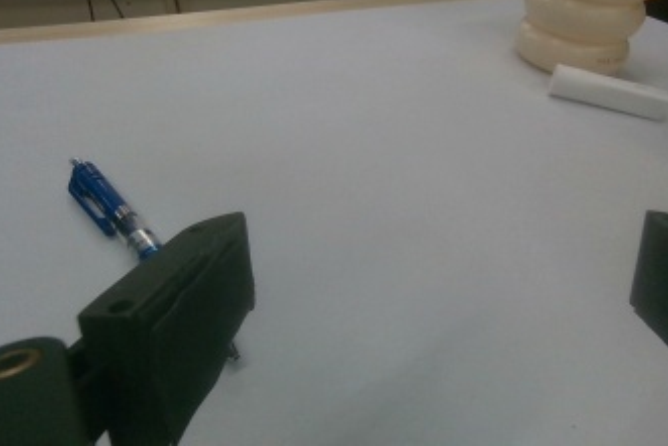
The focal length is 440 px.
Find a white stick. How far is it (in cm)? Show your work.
Position in the image: (608, 91)
Edge pixels: (552, 79), (666, 106)
Apparent size = sqrt((666 - 552)^2 + (106 - 79)^2) = 117 px
Real size ≈ 8.9 cm
Distance from the camera = focal length * real size / apparent size = 440 * 8.9 / 117 = 33.5 cm
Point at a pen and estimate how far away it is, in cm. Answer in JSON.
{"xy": [112, 208], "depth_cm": 19.9}
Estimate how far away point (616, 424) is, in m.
0.157
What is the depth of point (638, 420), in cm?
15.9
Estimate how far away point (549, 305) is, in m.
0.195
